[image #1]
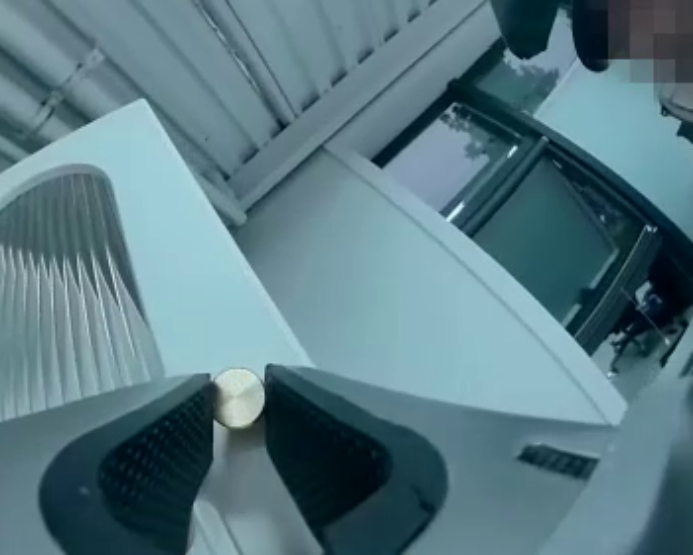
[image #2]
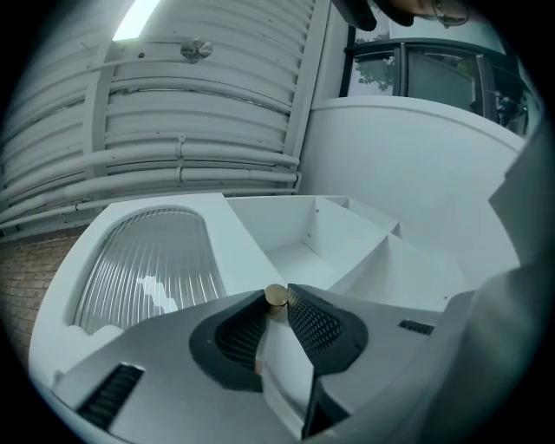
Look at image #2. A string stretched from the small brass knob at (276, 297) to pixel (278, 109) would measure 167 cm.
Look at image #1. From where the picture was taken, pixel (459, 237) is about 132 cm away.
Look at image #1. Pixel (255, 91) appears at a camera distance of 129 cm.
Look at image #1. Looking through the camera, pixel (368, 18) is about 137 cm away.
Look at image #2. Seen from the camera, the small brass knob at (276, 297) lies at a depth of 10 cm.
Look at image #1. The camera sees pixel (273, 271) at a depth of 146 cm.
